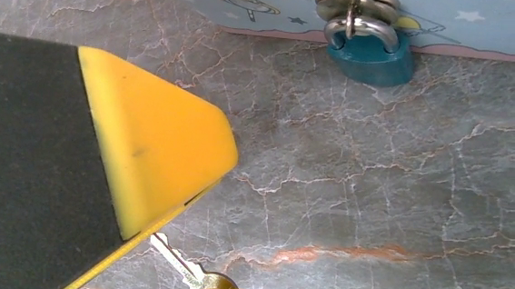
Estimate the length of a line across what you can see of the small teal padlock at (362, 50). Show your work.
True span ~ 2.5 cm
Edge pixels: (328, 50), (410, 50)
Span in pixels = 410 - 328 = 82 px
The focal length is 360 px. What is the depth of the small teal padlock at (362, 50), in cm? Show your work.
Distance from the camera = focal length * true span / span in pixels = 360 * 2.5 / 82 = 11.0 cm
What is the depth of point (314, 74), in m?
0.148
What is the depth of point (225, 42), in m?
0.174
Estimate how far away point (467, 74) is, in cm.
11.9
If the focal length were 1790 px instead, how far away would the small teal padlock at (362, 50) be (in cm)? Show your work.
Distance from the camera = focal length * true span / span in pixels = 1790 * 2.5 / 82 = 54.6 cm
